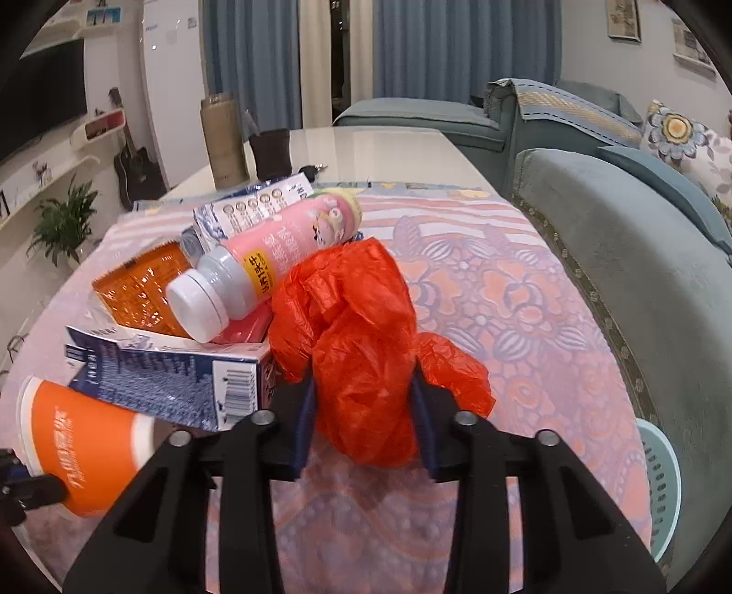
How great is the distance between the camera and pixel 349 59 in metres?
1.530

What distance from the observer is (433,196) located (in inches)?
14.48

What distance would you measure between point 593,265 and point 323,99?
6.740 feet

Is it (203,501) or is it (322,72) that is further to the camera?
(322,72)

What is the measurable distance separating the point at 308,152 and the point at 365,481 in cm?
67.4

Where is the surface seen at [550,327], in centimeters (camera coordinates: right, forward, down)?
(14.7, 18.9, 2.4)

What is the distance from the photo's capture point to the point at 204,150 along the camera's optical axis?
1660 mm

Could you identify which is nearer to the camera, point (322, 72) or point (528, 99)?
point (528, 99)

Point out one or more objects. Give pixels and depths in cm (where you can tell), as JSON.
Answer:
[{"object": "tan flask", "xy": [225, 142], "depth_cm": 39.2}, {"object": "crumpled red plastic bag", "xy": [362, 329], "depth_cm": 10.4}, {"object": "pink bottle", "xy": [270, 261], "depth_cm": 15.8}, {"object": "light blue basket", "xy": [659, 485]}, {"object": "dark cup", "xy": [273, 153], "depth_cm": 42.4}, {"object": "orange wrapper", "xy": [138, 288], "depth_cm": 15.6}]

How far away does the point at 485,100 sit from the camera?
1024 millimetres

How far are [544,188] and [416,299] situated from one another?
778 millimetres

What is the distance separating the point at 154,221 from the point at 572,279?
93.3cm

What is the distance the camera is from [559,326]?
18.8cm

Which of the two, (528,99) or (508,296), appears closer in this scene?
(508,296)

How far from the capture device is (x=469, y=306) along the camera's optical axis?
8.29 inches

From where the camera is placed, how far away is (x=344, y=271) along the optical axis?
0.112m

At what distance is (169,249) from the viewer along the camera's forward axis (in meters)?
0.190

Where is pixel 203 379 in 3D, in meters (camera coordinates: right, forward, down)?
(-0.071, 0.105, 0.036)
